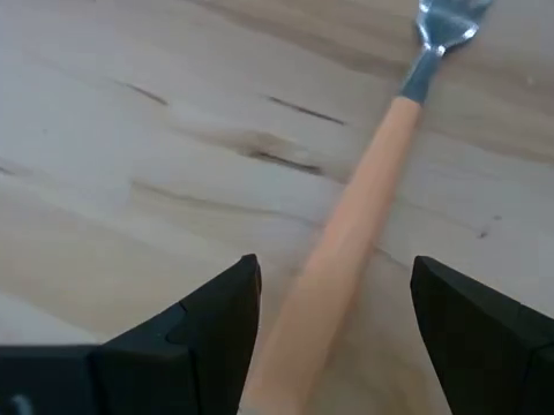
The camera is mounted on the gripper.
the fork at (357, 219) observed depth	0.124m
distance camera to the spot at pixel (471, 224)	0.128m
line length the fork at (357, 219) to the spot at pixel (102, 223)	0.098m
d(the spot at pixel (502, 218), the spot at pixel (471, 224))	0.011m
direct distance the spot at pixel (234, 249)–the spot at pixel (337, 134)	0.058m
